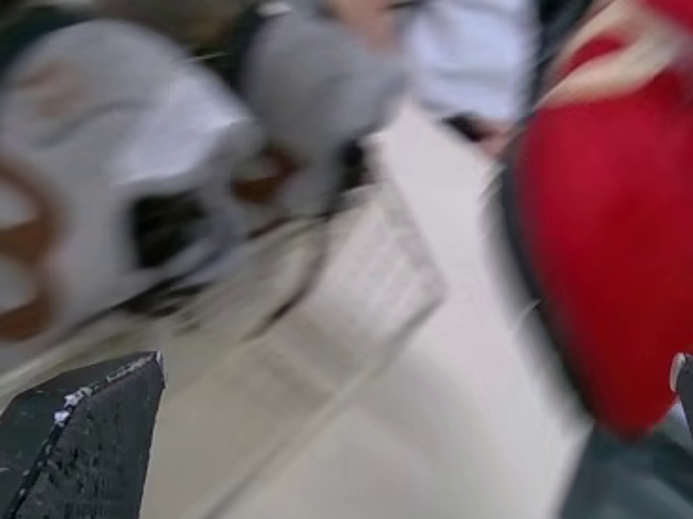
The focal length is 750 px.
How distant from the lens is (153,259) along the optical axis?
23.0 cm

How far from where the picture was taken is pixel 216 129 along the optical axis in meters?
0.218

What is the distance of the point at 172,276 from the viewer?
240mm

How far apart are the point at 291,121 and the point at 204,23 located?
0.052 metres

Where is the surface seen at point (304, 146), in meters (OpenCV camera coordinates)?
(-0.016, -0.042, 0.285)

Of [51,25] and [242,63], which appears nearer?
[51,25]

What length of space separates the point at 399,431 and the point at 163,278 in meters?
0.267

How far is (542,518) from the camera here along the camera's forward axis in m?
0.474

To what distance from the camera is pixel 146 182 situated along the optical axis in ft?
0.694

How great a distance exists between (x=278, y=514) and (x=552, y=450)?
0.772 ft

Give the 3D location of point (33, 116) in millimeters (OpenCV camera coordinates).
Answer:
(-83, -38, 201)

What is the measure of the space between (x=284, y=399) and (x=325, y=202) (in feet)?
0.578

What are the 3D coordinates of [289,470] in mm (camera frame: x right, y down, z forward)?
(-31, 116, 402)

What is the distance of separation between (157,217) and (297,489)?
8.71 inches

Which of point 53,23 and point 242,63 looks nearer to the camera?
point 53,23

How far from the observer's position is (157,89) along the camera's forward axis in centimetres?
21.6

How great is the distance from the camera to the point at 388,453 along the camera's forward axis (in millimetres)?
448

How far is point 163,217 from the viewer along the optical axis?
0.226 metres

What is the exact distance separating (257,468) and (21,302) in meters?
0.210

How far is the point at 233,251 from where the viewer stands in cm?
25.8
